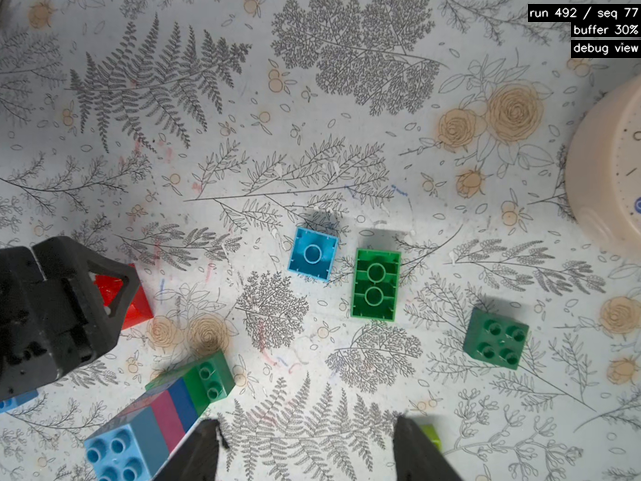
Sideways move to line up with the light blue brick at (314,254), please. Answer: right 4 millimeters
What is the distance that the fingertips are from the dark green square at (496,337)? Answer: 182 millimeters
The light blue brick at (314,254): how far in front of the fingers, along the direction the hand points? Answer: 143 millimeters
